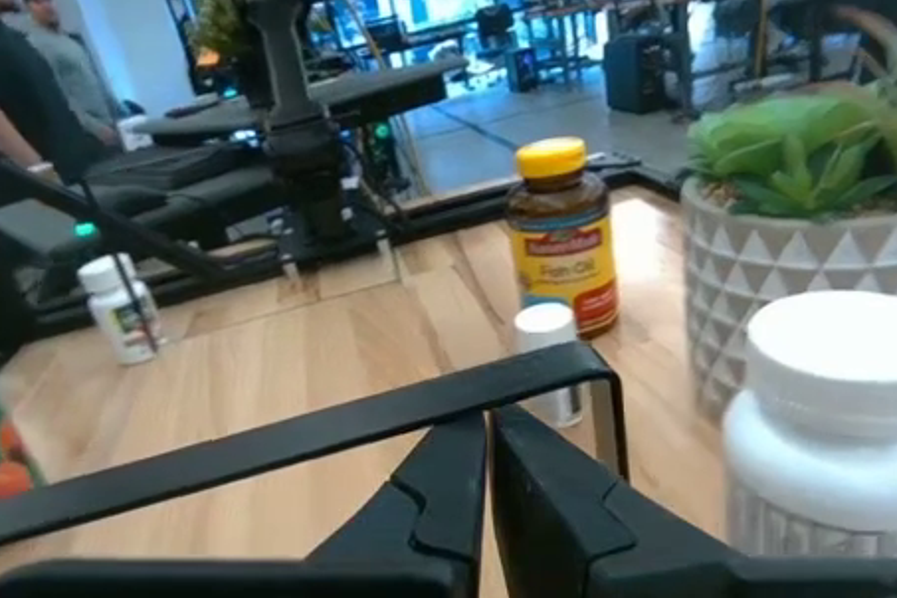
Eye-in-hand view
[request] Could you work out the full three-part move from my fingertips to the potted green plant seen at 840,197, in mm?
[reply] 164 mm to the right, then 8 mm up, then 177 mm forward.
[request] From the wrist camera view, is the white-capped medicine bottle seen at 850,450 on the gripper's left side?
[reply] No.
[request] Need the left-right offset of the white cap seen at 854,351 wrt the fingertips. [mm]
[reply] 105 mm to the right.
[request] Give the along-axis distance from the fingertip plane to the white-capped medicine bottle seen at 850,450. [mm]
[reply] 48 mm.
[request] How far in the gripper's pointing direction does the white cap seen at 854,351 lie beyond the fingertips, in mm?
[reply] 63 mm.
[request] Homework: given the wrist camera view, must the robot's hand move up or down to point directly at the white-capped medicine bottle seen at 850,450?
[reply] Down.
